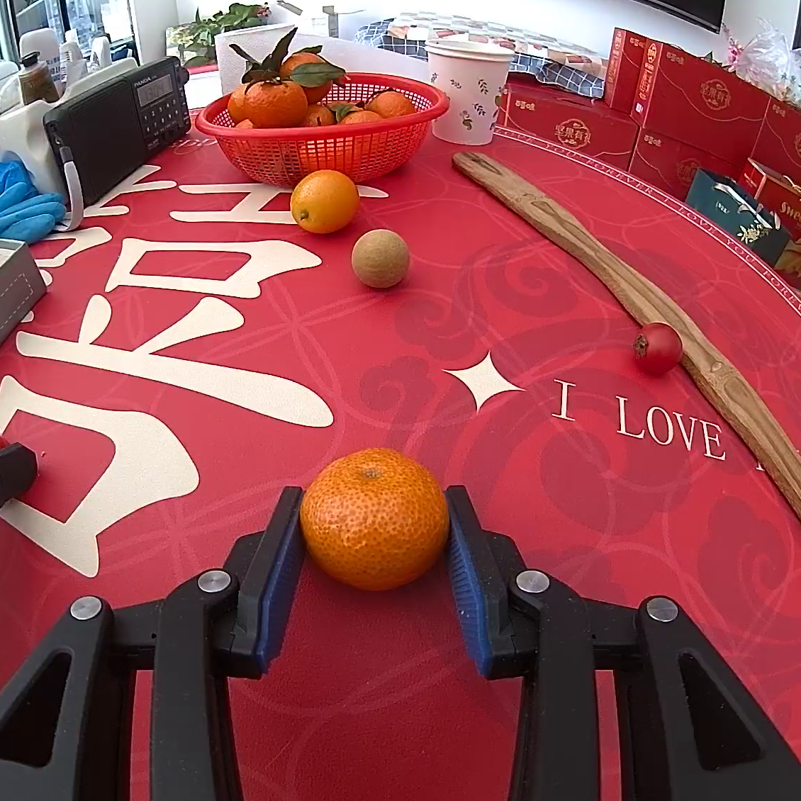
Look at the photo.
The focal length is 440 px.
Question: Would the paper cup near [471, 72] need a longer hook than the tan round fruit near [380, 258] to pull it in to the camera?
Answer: yes

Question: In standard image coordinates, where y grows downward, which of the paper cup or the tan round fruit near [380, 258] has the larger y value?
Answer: the tan round fruit

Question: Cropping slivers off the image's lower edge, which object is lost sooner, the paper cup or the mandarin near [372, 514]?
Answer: the mandarin

